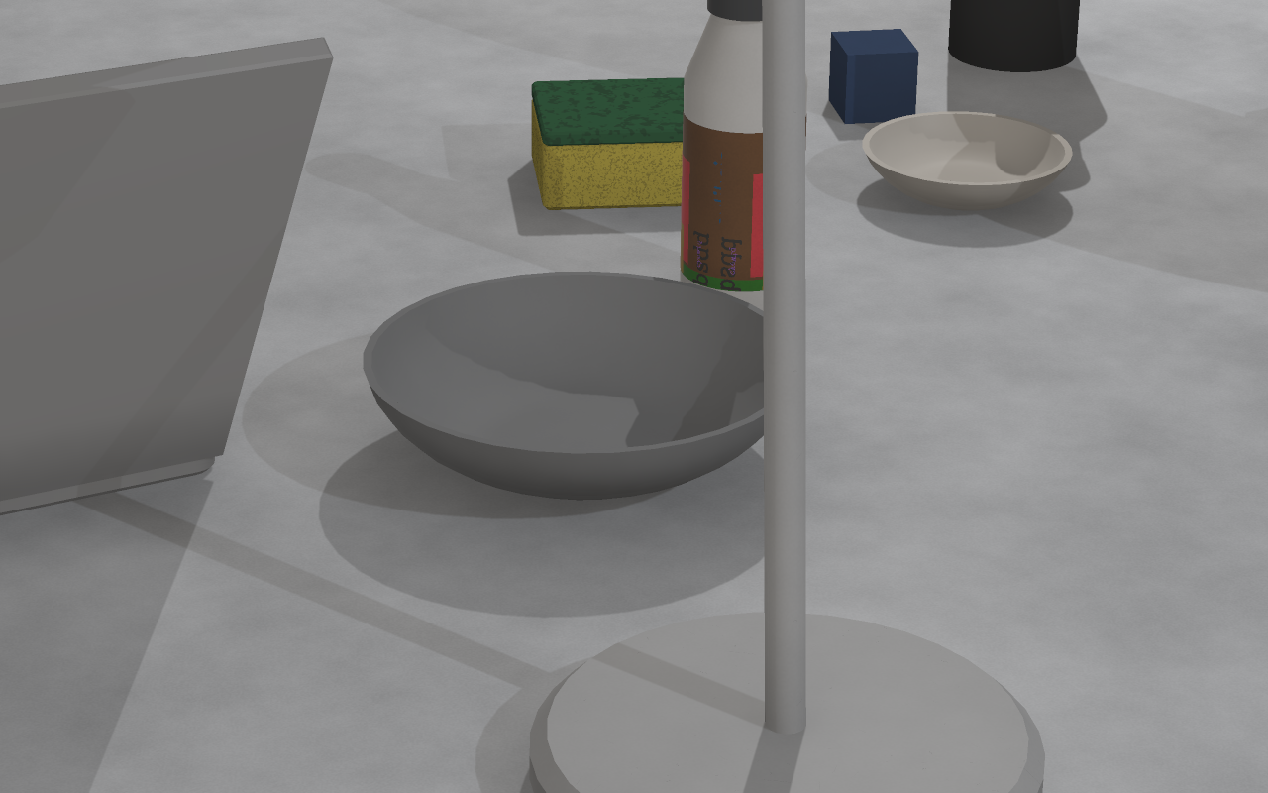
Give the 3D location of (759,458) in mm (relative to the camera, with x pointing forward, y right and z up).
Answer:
(1114, 44, -22)

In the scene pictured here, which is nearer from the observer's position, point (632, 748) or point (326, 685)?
point (632, 748)

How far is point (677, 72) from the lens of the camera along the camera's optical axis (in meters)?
1.479

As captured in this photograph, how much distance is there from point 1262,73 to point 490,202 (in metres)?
0.391

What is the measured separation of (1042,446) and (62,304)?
0.352m

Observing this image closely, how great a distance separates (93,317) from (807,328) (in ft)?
1.054

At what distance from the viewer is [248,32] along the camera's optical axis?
1.525 meters

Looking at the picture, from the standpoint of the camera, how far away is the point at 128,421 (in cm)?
105.4

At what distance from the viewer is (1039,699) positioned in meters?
0.967

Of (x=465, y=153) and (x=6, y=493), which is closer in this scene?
(x=6, y=493)

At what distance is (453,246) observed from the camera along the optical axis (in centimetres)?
128.6

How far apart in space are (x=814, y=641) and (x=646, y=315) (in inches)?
9.16

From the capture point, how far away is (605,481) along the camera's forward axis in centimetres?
104.4

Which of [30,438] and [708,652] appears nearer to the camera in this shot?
[708,652]

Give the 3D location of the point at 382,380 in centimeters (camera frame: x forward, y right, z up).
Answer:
(110.4, -8.6, 0.6)

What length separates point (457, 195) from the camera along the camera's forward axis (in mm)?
1336

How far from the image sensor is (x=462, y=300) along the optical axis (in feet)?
3.782

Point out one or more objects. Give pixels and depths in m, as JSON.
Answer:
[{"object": "bowl", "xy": [574, 382], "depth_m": 1.155}]
